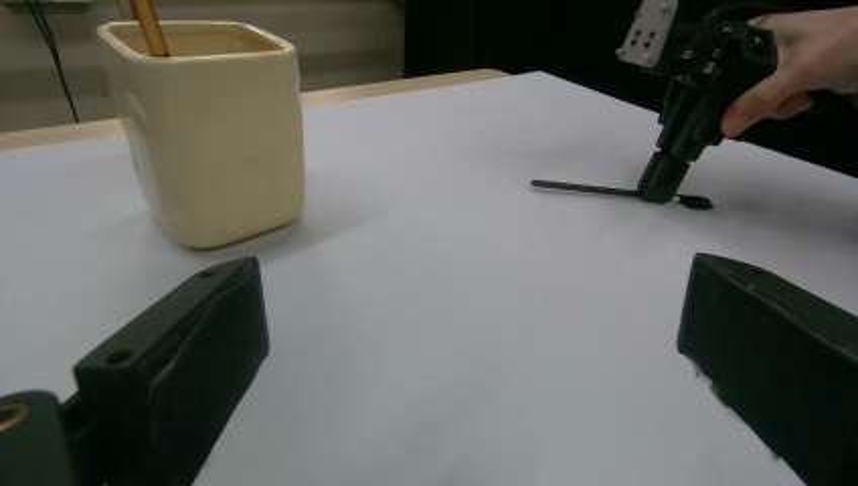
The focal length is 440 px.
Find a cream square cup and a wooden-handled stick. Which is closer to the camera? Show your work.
Cream square cup: at (207, 100), depth ≈ 21.0 cm
Wooden-handled stick: at (150, 25), depth ≈ 18.6 cm
Depths: 18.6 < 21.0
Closer: wooden-handled stick
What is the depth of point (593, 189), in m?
0.376
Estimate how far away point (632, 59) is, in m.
0.329
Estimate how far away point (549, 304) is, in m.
0.256
